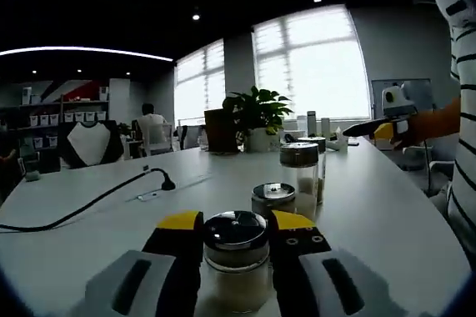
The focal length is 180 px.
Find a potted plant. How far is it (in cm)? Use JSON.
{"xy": [258, 112], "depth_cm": 94.8}
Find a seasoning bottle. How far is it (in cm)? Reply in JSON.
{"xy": [236, 239], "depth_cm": 9.2}
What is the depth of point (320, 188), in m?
0.279
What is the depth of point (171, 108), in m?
4.295
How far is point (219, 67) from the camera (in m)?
3.308
